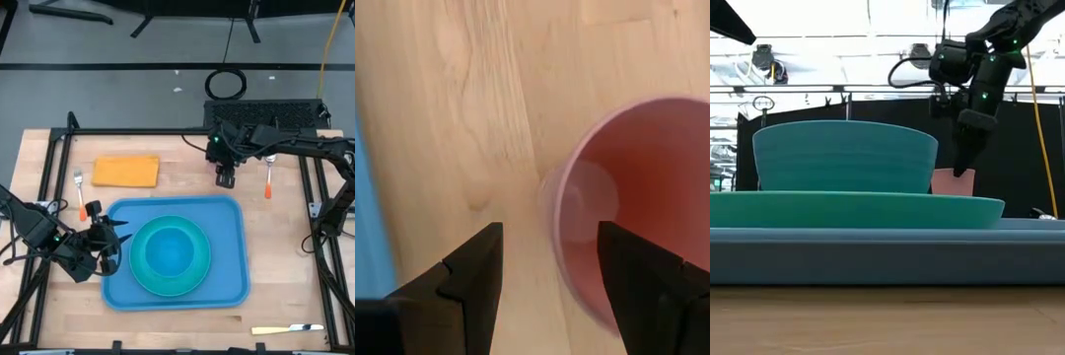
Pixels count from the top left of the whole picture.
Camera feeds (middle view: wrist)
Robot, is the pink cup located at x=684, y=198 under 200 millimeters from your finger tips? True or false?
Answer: True.
